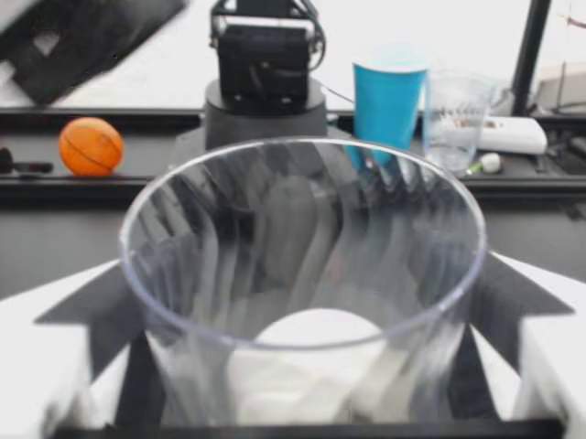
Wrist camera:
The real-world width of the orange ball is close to 0.063 meters.
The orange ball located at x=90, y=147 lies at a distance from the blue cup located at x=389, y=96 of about 0.313 meters.
